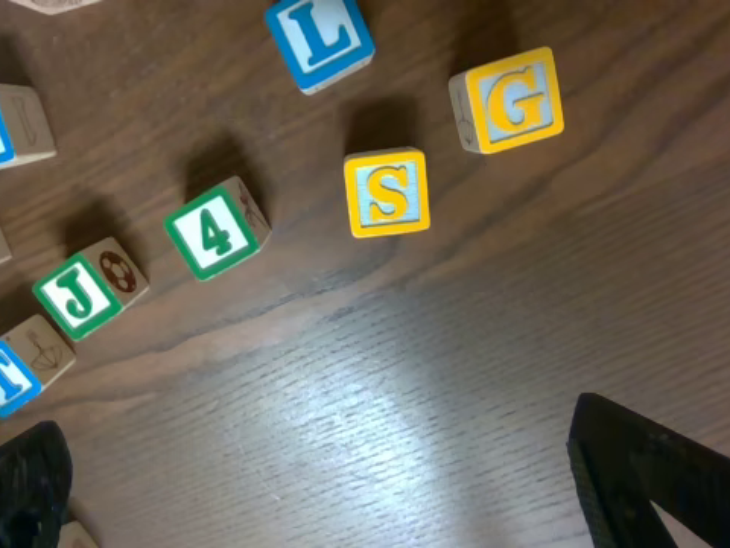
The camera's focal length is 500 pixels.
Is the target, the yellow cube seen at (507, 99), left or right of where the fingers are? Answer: Right
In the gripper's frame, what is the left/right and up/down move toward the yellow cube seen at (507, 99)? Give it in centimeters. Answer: Right: 7 centimeters and up: 5 centimeters
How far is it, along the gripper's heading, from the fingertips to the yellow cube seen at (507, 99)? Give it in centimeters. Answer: 11 centimeters
